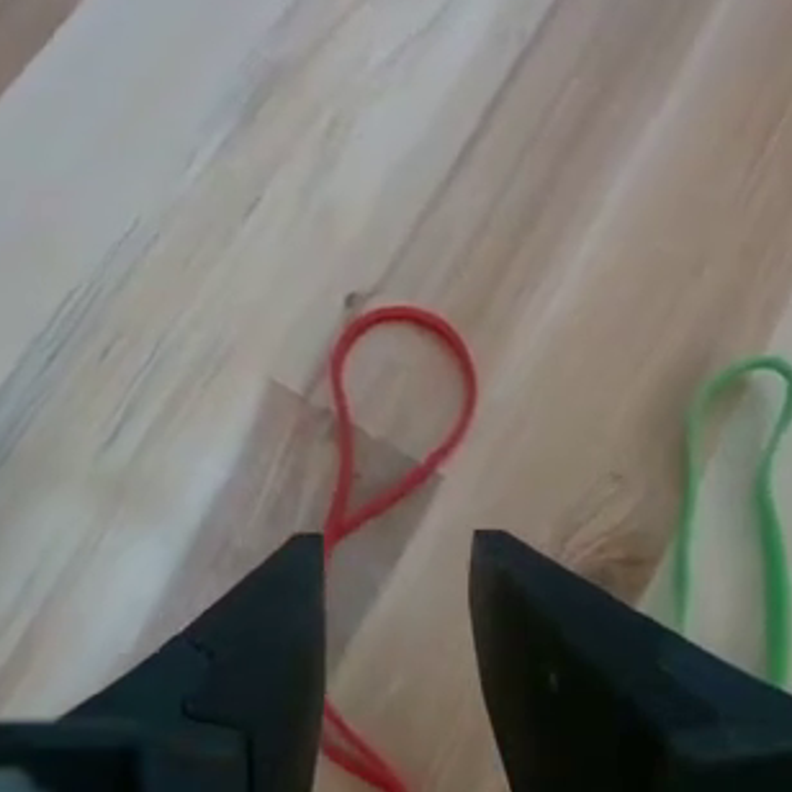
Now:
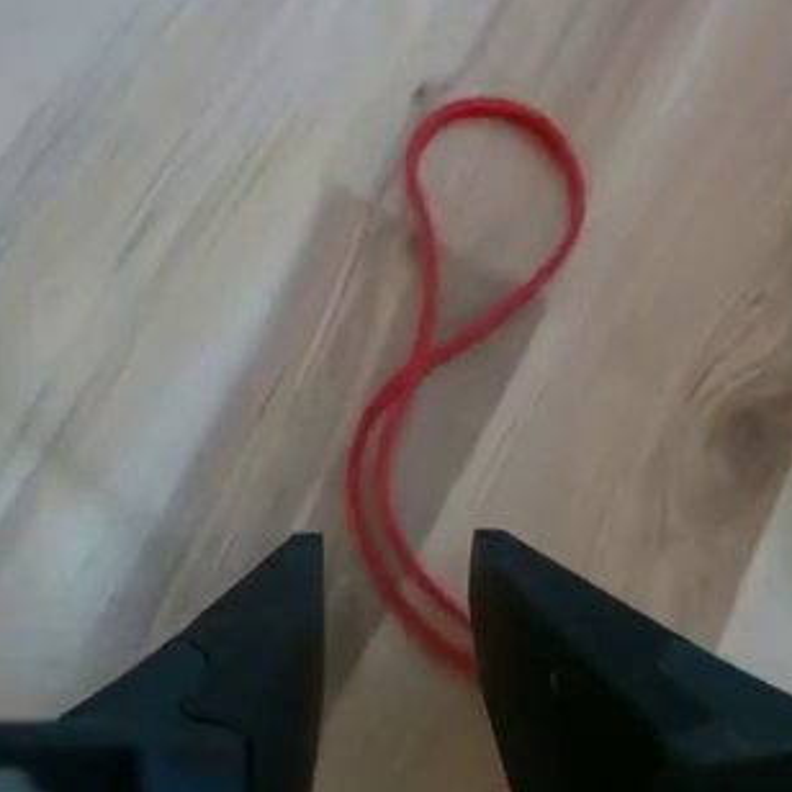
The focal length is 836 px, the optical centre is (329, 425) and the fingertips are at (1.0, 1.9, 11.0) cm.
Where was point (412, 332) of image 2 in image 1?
[331, 503]
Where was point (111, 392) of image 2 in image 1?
[93, 558]
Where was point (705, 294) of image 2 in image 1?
[570, 473]
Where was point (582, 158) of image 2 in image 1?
[475, 357]
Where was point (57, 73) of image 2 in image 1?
[67, 282]
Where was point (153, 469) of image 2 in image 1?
[123, 615]
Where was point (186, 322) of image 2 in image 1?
[155, 496]
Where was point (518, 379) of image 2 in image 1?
[415, 541]
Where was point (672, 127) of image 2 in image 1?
[552, 331]
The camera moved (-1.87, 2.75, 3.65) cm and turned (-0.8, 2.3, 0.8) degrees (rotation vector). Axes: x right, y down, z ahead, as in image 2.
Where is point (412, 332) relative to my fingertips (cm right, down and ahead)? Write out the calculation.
Same point in image 1: (331, 503)
Lens distortion: small
With the camera's turn undone = (331, 503) rotated by (0.8, -2.3, -0.8) degrees = (298, 491)
Shift in y = 491 - 332 = 159 px
Pixels from centre = 491 - 425 = 66 px
Depth = (focal length · move down - pixels from centre · move ahead) / shift = (836 · 2.75 - 66 · 3.65) / 159 = (2299 - 240.9) / 159 = 2058.1 / 159 = 12.9 cm
Right of the camera = (x - centre x) · depth / focal length = (412 - 329) · 12.9 / 836 = 1.3 cm
Down from the camera = (y - centre y) · depth / focal length = (332 - 425) · 12.9 / 836 = -1.4 cm
From the fingertips = (right, down, depth) - fingertips = (1.3, -1.4, 12.9) - (1.0, 1.9, 11.0) = (0.3, -3.3, 1.9) cm
Would the fingertips close on that exact spot? no
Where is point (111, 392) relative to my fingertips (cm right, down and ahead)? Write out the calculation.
Same point in image 1: (93, 558)
Lens distortion: small
With the camera's turn undone = (93, 558) rotated by (0.8, -2.3, -0.8) degrees = (59, 551)
Shift in y = 551 - 392 = 159 px
Pixels from centre = 551 - 425 = 126 px
Depth = (focal length · move down - pixels from centre · move ahead) / shift = (836 · 2.75 - 126 · 3.65) / 159 = (2299 - 459.9) / 159 = 1839.1 / 159 = 11.6 cm
Right of the camera = (x - centre x) · depth / focal length = (111 - 329) · 11.6 / 836 = -3.0 cm
Down from the camera = (y - centre y) · depth / focal length = (392 - 425) · 11.6 / 836 = -0.5 cm
From the fingertips = (right, down, depth) - fingertips = (-3.0, -0.5, 11.6) - (1.0, 1.9, 11.0) = (-4.0, -2.4, 0.6) cm
Would the fingertips close on that exact spot? no
